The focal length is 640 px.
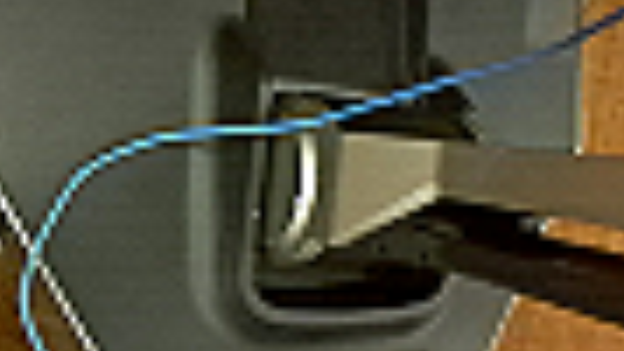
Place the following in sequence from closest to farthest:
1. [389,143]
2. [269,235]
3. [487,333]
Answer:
[389,143]
[269,235]
[487,333]

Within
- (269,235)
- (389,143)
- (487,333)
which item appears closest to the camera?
(389,143)

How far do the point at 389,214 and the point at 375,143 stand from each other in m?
0.04

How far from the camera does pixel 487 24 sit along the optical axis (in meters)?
0.65

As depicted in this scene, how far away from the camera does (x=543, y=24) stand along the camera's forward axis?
69.3cm

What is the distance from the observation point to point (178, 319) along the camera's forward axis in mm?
466

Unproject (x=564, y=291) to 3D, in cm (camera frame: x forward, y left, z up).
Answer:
(31.0, -11.9, -5.5)

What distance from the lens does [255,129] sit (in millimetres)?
429

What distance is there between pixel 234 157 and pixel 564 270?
235 millimetres

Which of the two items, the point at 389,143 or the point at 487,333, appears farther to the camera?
the point at 487,333

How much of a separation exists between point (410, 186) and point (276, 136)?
10.8 centimetres

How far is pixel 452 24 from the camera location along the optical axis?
0.63m

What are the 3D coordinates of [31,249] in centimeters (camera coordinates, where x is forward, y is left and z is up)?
(41.1, 18.6, -4.9)

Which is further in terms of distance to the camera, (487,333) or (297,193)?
(487,333)

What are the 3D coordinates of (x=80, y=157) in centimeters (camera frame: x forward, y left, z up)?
(43.2, 16.0, 1.2)

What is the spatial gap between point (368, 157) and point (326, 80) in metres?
0.20

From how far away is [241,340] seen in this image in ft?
1.62

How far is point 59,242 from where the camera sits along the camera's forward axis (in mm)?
425

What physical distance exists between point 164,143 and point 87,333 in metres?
0.14

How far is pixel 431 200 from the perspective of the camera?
0.37 m

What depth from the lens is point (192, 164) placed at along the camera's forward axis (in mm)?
467

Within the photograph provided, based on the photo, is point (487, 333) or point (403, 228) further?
point (487, 333)

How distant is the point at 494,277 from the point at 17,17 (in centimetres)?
34.0
